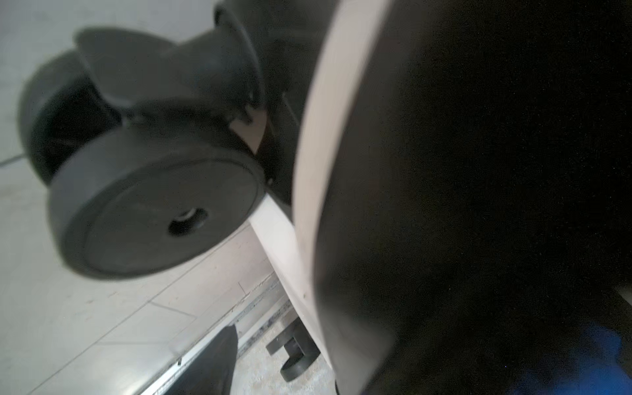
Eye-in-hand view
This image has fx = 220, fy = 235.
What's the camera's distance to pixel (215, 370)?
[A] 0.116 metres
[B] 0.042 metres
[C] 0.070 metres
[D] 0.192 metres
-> C
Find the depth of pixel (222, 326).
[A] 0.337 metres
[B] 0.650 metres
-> A
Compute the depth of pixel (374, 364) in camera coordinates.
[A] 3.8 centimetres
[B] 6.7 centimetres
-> B
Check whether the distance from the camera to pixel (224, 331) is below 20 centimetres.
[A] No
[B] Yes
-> B
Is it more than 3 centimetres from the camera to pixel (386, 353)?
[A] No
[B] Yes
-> B
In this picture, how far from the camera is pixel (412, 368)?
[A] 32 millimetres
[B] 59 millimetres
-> B
